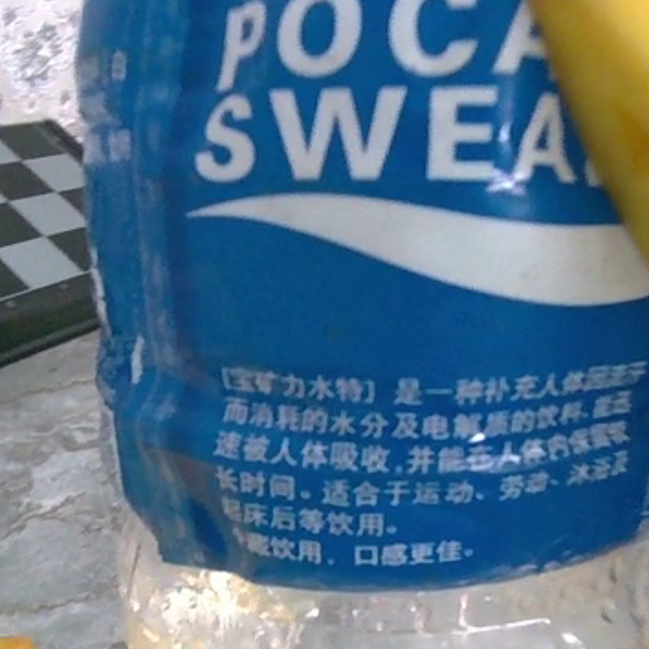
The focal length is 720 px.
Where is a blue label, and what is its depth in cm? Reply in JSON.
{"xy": [400, 365], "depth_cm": 5.2}
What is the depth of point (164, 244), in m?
0.06
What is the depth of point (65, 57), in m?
0.56
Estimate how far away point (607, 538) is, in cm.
6.3
